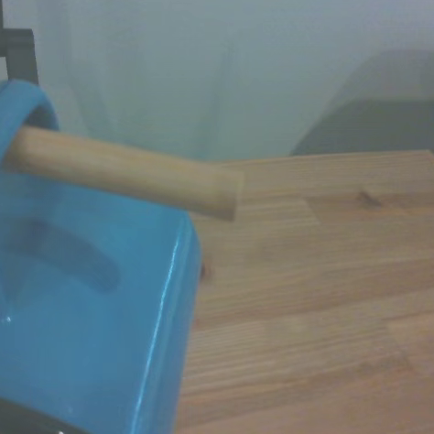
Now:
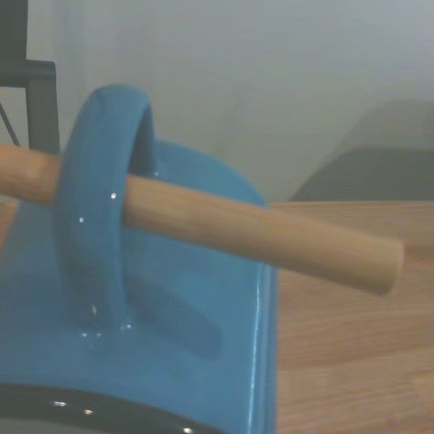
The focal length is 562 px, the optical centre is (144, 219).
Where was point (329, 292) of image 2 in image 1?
[308, 244]
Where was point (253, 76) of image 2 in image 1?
[241, 34]
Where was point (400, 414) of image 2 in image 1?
[375, 357]
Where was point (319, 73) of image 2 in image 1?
[308, 27]
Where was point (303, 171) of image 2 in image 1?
[299, 129]
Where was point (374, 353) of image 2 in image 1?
[351, 301]
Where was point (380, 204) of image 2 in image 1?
[364, 156]
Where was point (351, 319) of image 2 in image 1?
[329, 269]
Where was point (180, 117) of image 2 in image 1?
[170, 80]
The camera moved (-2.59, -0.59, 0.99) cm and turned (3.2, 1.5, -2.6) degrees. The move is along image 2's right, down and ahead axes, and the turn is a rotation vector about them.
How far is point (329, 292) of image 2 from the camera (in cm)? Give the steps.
Same point in image 1: (308, 244)
Lens distortion: small
Without the rotation = (308, 244) rotated by (-3.2, -1.5, 2.6) degrees = (291, 282)
Parallax in x = 291 - 329 = -38 px
Pixels from centre = 291 - 144 = 147 px
Depth = (focal length * move right - pixels from centre * move ahead) / parallax = (562 * (-2.59) - 147 * 0.99) / (-38) = (-1455.58 - 145.53) / (-38) = -1601.11 / (-38) = 42.1 cm
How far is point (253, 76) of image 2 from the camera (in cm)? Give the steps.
Same point in image 1: (241, 34)
Lens distortion: small
Without the rotation = (241, 34) rotated by (-3.2, -1.5, 2.6) degrees = (232, 73)
Parallax in x = 232 - 253 = -21 px
Pixels from centre = 232 - 144 = 88 px
Depth = (focal length * move right - pixels from centre * move ahead) / parallax = (562 * (-2.59) - 88 * 0.99) / (-21) = (-1455.58 - 87.12) / (-21) = -1542.7 / (-21) = 73.5 cm
